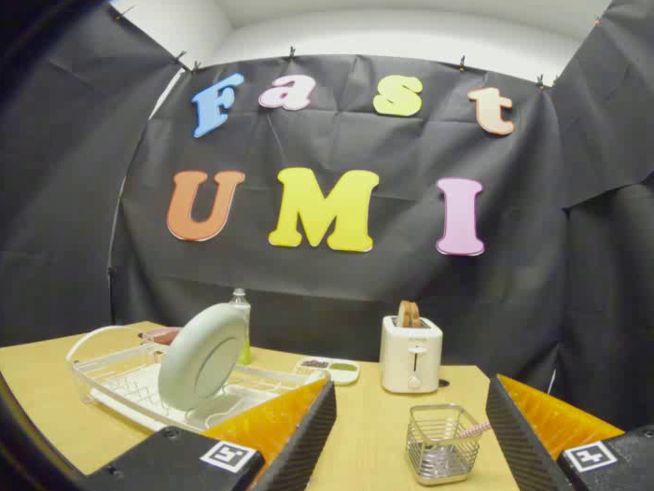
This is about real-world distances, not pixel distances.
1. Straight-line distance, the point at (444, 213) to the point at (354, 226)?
293 mm
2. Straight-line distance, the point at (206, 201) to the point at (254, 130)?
343 mm
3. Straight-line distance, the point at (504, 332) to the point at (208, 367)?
871 mm
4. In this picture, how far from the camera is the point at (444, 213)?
900 mm
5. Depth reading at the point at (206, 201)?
1034 mm
